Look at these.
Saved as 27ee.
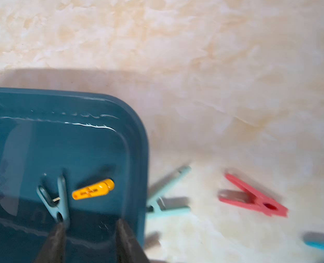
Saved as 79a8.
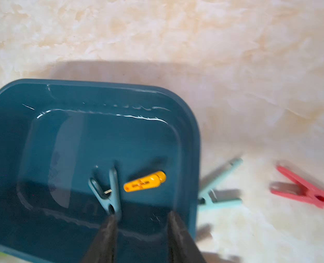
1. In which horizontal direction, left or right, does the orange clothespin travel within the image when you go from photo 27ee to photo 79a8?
right
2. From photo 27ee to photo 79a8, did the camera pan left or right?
left
